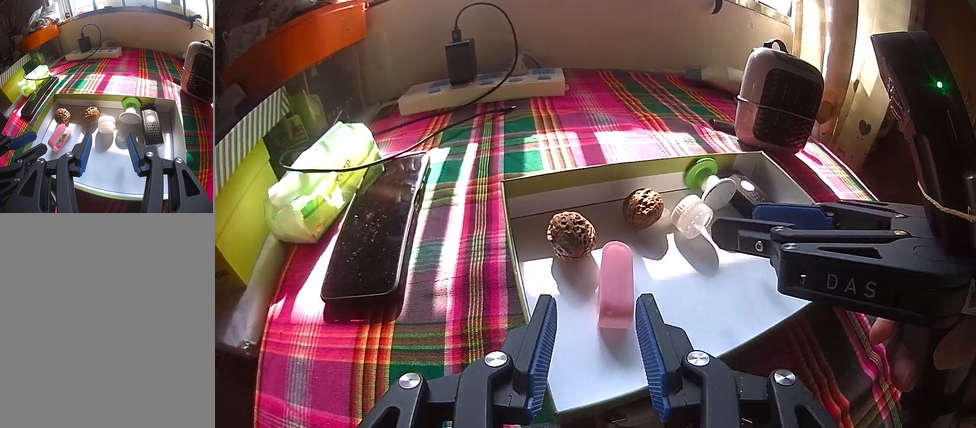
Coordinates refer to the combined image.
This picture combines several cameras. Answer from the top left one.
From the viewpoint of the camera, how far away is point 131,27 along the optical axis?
342mm

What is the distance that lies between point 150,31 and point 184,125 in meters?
0.415

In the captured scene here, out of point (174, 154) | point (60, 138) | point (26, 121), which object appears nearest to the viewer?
point (174, 154)

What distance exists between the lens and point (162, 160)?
0.068 m

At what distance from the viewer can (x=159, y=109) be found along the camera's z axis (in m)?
0.164

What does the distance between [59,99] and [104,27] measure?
0.410 m

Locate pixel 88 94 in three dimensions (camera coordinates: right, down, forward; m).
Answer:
(-0.033, -0.021, 0.179)

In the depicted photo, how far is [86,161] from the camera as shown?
0.276 ft

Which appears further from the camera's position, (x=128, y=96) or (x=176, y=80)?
(x=176, y=80)

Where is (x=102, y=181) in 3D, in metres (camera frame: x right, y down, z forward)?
(-0.007, 0.104, 0.112)

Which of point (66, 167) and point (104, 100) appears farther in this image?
point (104, 100)

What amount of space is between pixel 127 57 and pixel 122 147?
1.057ft

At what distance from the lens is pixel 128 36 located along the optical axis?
1.251 ft

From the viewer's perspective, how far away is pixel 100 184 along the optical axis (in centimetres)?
10.9

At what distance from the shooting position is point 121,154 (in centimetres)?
13.6

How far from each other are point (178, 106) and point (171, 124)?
0.057 m

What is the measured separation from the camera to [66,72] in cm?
33.6
